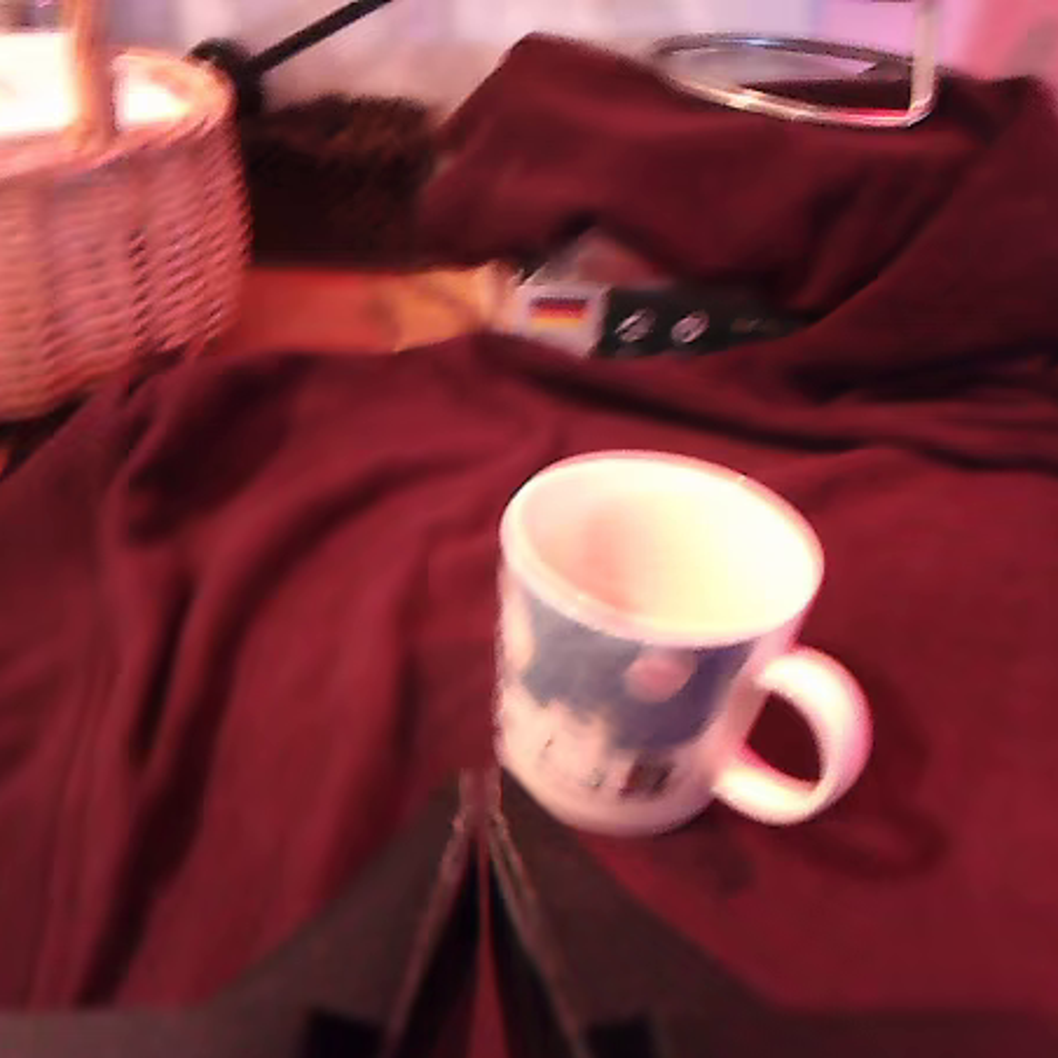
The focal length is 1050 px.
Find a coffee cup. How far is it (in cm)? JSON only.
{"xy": [658, 574], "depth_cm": 32.6}
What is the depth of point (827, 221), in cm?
46.7
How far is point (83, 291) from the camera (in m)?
0.42
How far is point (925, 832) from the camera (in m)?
0.31
